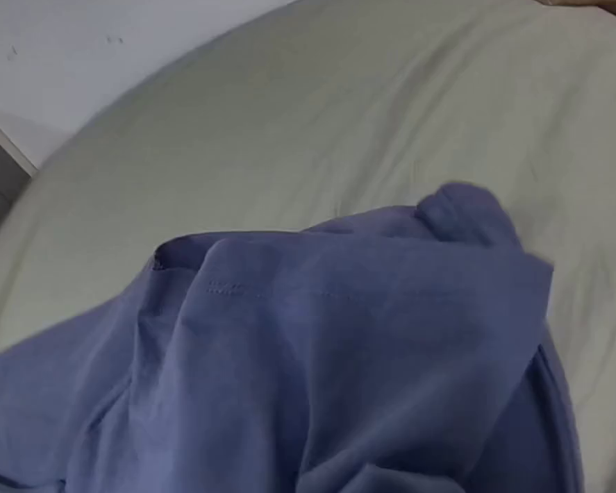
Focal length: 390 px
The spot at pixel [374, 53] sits 373 mm from the camera.
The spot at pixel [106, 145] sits 660 mm from the camera.
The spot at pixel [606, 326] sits 112 mm from the camera.
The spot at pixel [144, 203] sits 357 mm from the camera.
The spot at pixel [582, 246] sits 138 mm from the camera.
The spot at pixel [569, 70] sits 238 mm from the camera.
